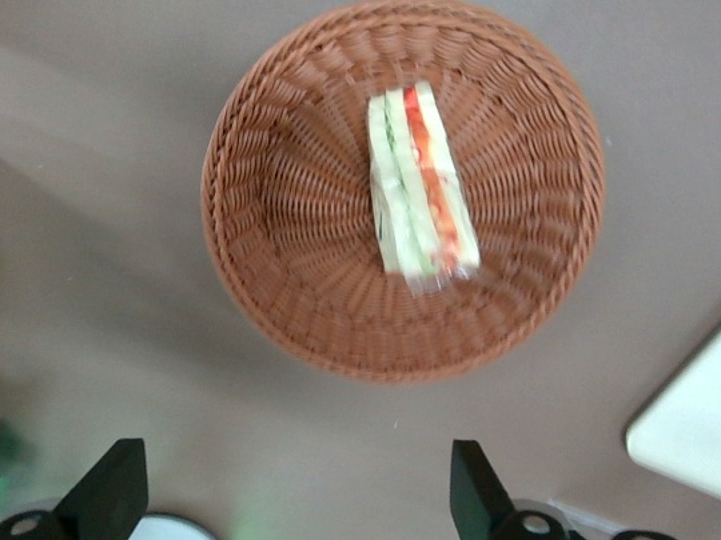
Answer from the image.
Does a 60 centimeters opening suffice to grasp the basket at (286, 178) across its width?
yes
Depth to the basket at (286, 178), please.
Depth: 16.6 inches.
